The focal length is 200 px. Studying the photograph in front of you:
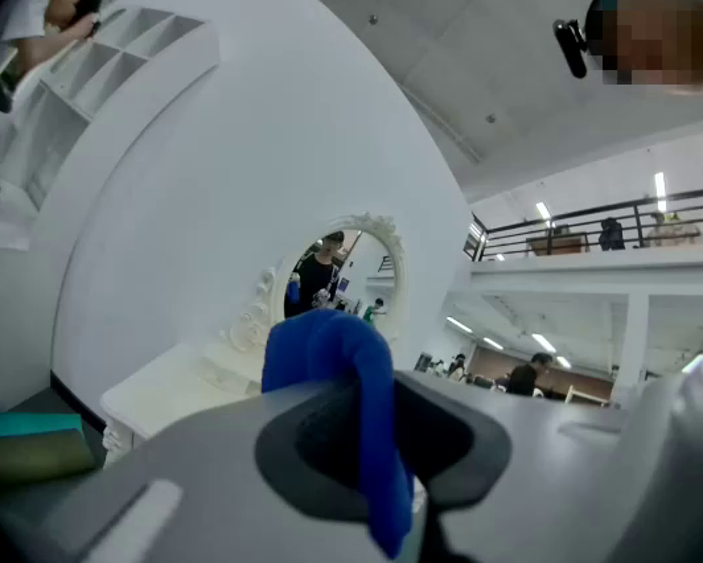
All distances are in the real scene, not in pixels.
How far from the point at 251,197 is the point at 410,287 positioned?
80.2cm

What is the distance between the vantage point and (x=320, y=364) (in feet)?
0.336

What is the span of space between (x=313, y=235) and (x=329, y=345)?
2.360ft

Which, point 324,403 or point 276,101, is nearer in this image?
point 324,403

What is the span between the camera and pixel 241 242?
70.7cm

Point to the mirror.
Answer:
[340, 270]

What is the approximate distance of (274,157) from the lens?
2.411 feet

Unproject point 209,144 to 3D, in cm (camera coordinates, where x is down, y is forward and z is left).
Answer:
(-56.4, 64.7, 61.2)

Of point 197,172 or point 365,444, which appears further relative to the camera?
point 197,172

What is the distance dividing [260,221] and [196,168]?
1.219 feet

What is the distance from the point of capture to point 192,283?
2.123ft

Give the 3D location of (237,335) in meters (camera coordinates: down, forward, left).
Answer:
(0.204, 0.702, 0.435)

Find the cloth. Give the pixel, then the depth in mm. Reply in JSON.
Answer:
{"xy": [340, 370], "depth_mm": 101}

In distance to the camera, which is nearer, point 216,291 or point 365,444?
point 365,444

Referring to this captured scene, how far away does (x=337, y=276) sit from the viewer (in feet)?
2.850

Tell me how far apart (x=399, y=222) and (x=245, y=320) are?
0.797m

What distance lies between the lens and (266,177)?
2.392 ft

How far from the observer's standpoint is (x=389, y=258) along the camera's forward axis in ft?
3.012

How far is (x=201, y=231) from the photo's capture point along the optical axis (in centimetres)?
65.9
